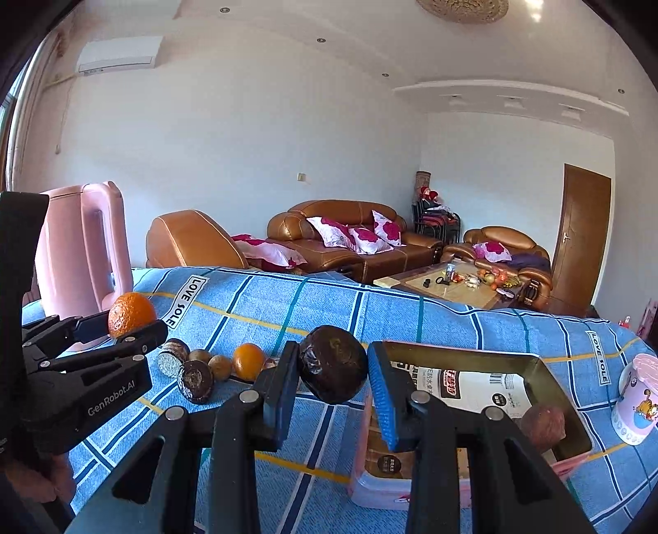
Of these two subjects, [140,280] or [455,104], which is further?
[455,104]

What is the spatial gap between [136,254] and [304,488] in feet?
7.520

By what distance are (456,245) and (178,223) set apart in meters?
3.219

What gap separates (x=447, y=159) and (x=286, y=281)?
445.7cm

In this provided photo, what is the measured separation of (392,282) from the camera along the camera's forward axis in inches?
60.43

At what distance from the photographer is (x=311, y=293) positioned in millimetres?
325

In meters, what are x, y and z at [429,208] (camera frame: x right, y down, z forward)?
(1.523, -1.166, 3.629)

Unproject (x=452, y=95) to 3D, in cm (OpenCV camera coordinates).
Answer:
(187.2, -288.9, 276.4)

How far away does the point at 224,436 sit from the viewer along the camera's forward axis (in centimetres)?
5.4

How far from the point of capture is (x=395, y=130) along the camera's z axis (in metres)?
3.367

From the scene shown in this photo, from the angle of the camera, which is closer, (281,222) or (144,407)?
(144,407)

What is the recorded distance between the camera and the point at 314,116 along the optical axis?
7.974ft

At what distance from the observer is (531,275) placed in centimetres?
230.4

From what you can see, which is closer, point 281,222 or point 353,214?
point 281,222

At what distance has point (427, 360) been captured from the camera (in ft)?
0.798

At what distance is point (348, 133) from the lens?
9.262ft

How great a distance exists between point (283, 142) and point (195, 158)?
943 millimetres

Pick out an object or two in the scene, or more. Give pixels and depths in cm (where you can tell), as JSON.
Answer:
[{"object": "open pink tin box", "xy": [547, 370]}, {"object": "dark wrinkled fruit", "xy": [333, 364], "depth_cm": 10.7}]
